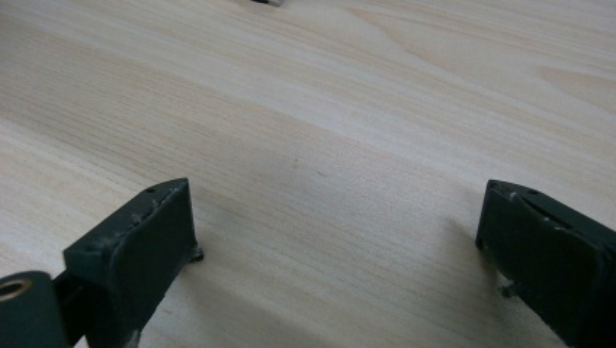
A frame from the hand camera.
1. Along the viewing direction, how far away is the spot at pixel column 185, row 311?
9.1 cm.
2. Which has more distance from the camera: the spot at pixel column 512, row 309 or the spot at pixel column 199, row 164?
The spot at pixel column 199, row 164.
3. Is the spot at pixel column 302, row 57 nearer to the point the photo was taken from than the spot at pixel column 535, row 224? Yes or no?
No.
